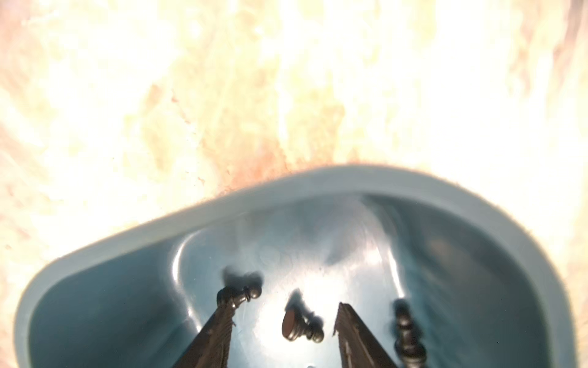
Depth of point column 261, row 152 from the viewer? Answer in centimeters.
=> 11 centimeters.
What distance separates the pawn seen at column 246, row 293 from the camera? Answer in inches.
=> 5 inches.
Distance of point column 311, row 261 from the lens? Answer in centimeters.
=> 12 centimeters.
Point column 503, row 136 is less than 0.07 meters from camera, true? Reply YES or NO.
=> NO.
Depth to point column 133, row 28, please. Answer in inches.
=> 4 inches.
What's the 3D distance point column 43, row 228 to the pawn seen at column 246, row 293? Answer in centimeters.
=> 15 centimeters.
